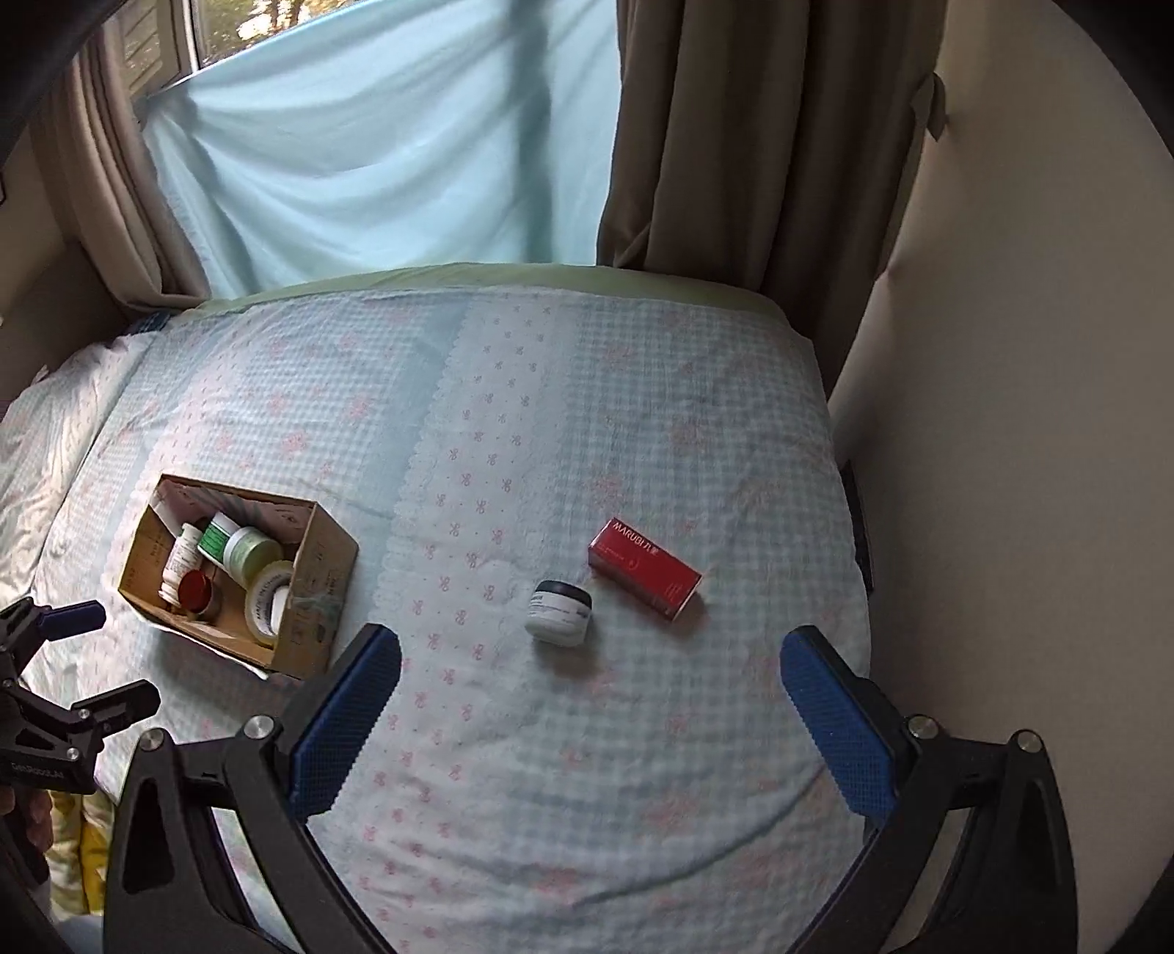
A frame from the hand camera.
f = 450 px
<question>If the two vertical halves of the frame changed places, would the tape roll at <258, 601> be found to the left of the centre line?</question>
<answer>No</answer>
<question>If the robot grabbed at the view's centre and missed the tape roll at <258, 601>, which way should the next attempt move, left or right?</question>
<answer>Left</answer>
